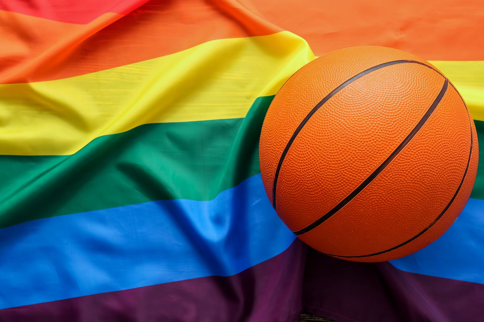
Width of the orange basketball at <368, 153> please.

about 24.0 cm

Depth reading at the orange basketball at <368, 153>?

about 55.5 cm

